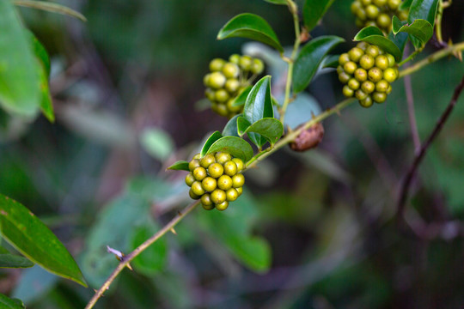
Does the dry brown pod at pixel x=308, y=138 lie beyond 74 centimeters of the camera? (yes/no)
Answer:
No.
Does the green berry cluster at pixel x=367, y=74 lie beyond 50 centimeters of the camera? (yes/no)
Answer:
No.
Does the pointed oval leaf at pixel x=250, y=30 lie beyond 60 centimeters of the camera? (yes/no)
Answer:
No.
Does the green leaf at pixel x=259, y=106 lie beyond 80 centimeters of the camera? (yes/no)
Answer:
No.
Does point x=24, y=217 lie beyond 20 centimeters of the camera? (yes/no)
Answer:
Yes.
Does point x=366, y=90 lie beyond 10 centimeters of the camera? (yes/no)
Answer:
Yes.
